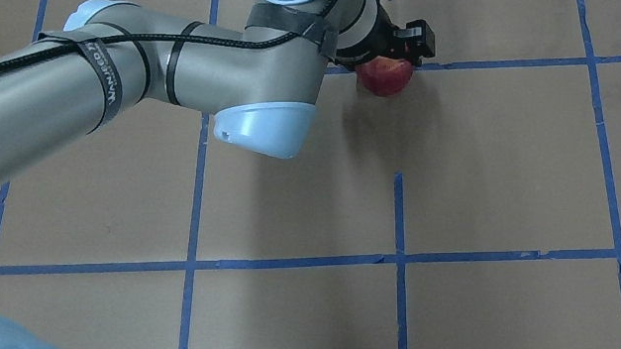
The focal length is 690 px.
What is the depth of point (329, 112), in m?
0.86
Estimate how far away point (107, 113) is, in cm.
52.6
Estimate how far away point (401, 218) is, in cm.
80.0
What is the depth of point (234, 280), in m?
0.78
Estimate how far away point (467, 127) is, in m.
0.84
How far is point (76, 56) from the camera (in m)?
0.49
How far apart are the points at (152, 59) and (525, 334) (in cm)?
48.3
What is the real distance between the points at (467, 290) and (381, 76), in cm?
26.1
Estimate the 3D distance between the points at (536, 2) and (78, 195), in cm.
62.2
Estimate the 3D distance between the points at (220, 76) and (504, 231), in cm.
39.9
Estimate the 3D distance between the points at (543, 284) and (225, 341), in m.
0.36
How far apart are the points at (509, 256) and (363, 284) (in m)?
0.17
